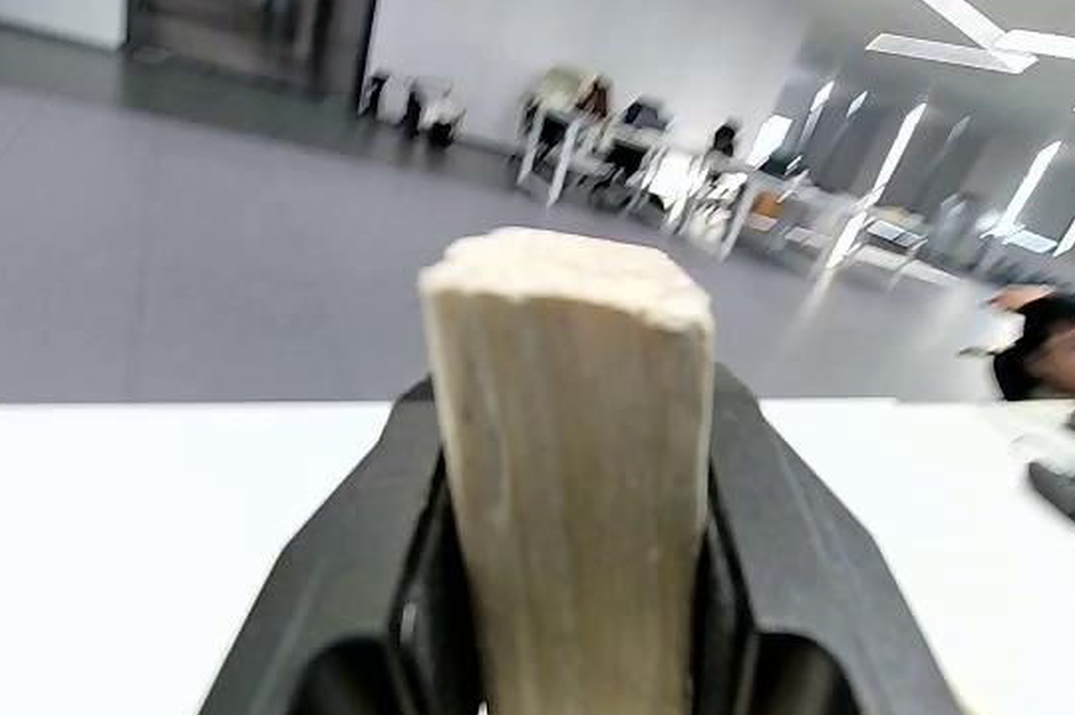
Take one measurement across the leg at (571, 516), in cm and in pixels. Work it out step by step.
Actual size ≈ 2.6 cm
Endpoints: (456, 516), (706, 516)
Apparent size = 706 - 456 = 250 px
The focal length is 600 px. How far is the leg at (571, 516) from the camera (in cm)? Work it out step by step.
Distance from the camera = focal length × actual size / apparent size = 600 × 2.6 / 250 = 6.2 cm
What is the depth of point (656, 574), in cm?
6.2
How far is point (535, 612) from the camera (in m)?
0.064
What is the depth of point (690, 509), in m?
0.061
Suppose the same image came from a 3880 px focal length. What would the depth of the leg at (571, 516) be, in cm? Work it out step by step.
Distance from the camera = focal length × actual size / apparent size = 3880 × 2.6 / 250 = 40.4 cm
